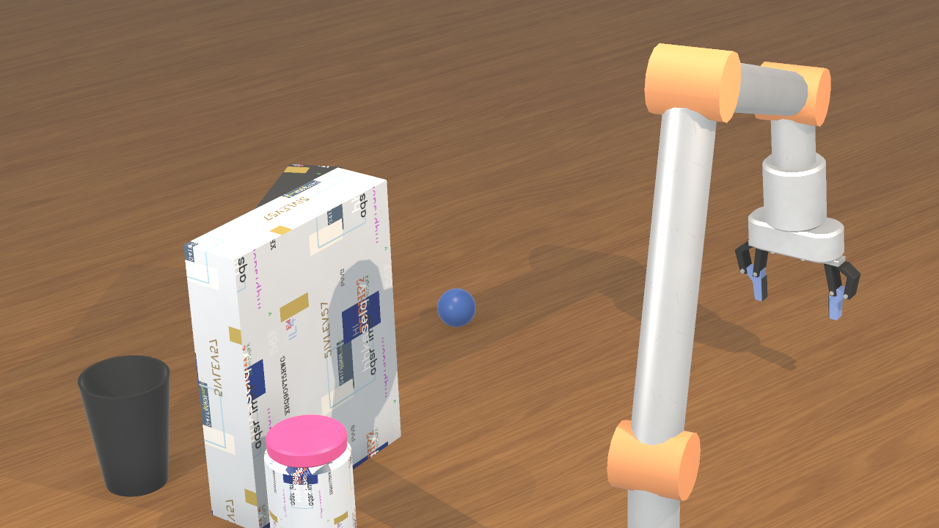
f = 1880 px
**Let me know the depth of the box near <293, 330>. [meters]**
1.69

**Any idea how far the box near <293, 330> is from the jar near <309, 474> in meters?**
0.14

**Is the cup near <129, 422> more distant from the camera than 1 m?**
Yes

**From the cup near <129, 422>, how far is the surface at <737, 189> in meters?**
0.97

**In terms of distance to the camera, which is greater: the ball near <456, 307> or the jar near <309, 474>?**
ball

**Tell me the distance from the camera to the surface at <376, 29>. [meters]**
3.07

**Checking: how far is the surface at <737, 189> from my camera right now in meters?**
2.41

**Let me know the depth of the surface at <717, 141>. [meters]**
2.57

